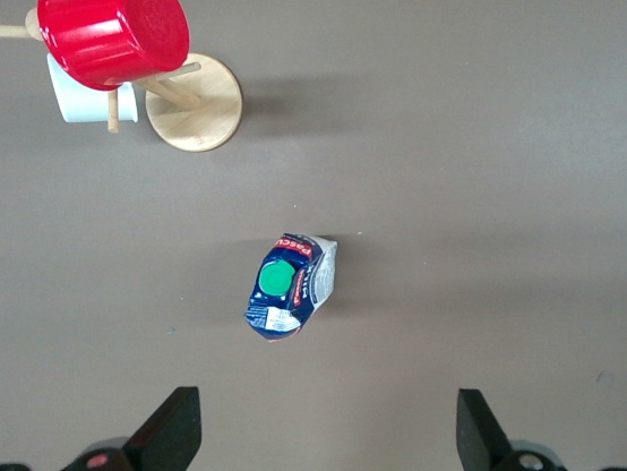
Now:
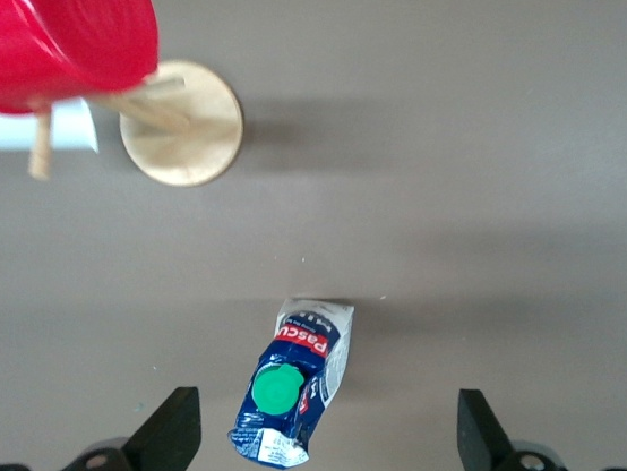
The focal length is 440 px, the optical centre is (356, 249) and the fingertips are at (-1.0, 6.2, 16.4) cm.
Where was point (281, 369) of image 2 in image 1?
[278, 264]
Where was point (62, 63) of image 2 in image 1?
[139, 52]
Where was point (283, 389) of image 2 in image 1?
[281, 277]
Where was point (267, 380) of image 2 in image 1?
[269, 272]
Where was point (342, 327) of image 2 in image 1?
[325, 249]
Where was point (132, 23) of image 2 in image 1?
[174, 28]
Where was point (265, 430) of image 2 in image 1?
[269, 308]
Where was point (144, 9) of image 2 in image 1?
[181, 20]
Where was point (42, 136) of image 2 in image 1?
[114, 105]
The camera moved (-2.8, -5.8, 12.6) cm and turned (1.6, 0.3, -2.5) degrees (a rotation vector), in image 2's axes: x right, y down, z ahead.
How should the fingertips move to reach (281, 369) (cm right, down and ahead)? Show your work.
Same point in image 1: (278, 264)
Lens distortion: small
Without the rotation = (278, 264) rotated by (-1.6, -0.3, 2.5) degrees = (275, 273)
Shift in y = 273 − 369 = -96 px
Pixels from centre = 273 − 249 = 24 px
Depth = (focal length × move down − pixels from centre × move ahead) ÷ shift = (440 × (-5.8) − 24 × 12.6) ÷ (-96) = (-2552 − 302.4) ÷ (-96) = -2854.4 ÷ (-96) = 29.7 cm
Right of the camera = (x − centre x) × depth ÷ focal length = (281 − 356) × 29.7 ÷ 440 = -5.1 cm
Down from the camera = (y − centre y) × depth ÷ focal length = (369 − 249) × 29.7 ÷ 440 = 8.1 cm
From the fingertips = (right, down, depth) − fingertips = (-5.1, 8.1, 29.7) − (-1.0, 6.2, 16.4) = (-4.1, 1.9, 13.3) cm
If I closed now, would that point be between the fingertips? no
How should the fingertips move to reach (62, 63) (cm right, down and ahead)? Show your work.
Same point in image 1: (139, 52)
Lens distortion: small
Without the rotation = (139, 52) rotated by (-1.6, -0.3, 2.5) degrees = (147, 57)
Shift in x = 147 − 62 = 85 px
Pixels from centre = 147 − 356 = -209 px
Depth = (focal length × move right − pixels from centre × move ahead) ÷ shift = (440 × (-2.8) − (-209) × 12.6) ÷ 85 = (-1232 − (-2633.4)) ÷ 85 = 1401.4 ÷ 85 = 16.5 cm
Right of the camera ≈ -11.2 cm
Down from the camera ≈ -7.0 cm
From the fingertips = (right, down, depth) − fingertips = (-11.2, -7.0, 16.5) − (-1.0, 6.2, 16.4) = (-10.2, -13.2, 0.1) cm
If I closed now, would that point be between the fingertips? no
